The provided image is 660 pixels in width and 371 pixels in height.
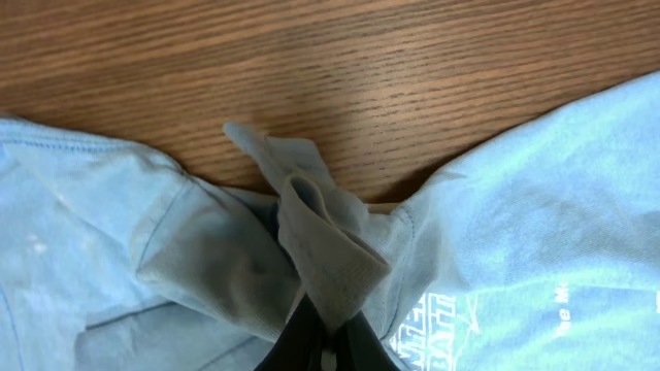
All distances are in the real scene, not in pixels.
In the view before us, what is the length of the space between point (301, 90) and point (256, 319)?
11.4 centimetres

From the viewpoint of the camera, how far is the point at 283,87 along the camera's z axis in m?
0.16

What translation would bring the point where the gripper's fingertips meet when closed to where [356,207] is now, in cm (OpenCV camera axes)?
(1.3, -2.3, 6.8)

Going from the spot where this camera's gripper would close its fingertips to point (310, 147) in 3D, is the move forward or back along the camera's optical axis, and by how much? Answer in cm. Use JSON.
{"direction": "forward", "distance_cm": 7.0}

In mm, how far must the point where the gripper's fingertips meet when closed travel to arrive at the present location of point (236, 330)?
104

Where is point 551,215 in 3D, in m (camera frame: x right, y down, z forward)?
(0.111, 0.015, 0.168)

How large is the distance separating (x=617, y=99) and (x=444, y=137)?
84mm

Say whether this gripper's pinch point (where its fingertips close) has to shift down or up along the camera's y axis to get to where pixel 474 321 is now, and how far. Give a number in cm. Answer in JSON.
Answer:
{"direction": "down", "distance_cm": 3.6}

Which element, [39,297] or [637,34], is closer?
[637,34]

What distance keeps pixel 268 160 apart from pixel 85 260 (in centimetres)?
11.2

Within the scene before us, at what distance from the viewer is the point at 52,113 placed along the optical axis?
167 millimetres

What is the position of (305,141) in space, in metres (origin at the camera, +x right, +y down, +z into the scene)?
(-0.013, -0.022, 0.165)

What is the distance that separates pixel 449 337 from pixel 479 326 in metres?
0.02

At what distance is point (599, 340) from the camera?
17.2cm

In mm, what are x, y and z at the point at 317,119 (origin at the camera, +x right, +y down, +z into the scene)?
(-7, -33, 167)

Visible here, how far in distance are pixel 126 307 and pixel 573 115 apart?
9.81 inches

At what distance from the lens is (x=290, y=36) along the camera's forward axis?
161 mm

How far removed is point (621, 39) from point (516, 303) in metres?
0.14

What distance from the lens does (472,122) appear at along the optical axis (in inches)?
6.54

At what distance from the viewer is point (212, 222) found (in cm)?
16.8

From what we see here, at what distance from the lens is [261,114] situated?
16.7cm

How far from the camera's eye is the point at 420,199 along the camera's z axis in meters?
0.16

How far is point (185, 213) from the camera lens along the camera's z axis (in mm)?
167
